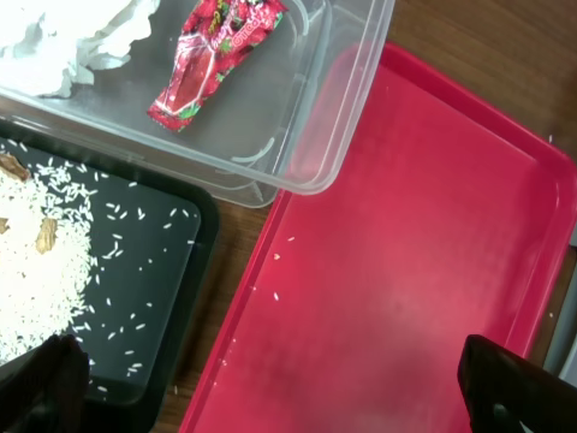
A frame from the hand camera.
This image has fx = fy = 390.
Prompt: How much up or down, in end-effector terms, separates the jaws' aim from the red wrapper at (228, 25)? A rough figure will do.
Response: Should be 3 in up.

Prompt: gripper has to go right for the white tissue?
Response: nope

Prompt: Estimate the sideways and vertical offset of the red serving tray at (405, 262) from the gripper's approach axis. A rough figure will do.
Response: The gripper should go 5 in right and 5 in down.

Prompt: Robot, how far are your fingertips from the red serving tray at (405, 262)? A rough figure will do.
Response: Around 11 in to the red serving tray.

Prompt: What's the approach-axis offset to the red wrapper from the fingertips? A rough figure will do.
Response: That'd be 10 in.

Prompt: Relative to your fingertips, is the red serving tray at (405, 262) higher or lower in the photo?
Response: The red serving tray at (405, 262) is higher in the photo.

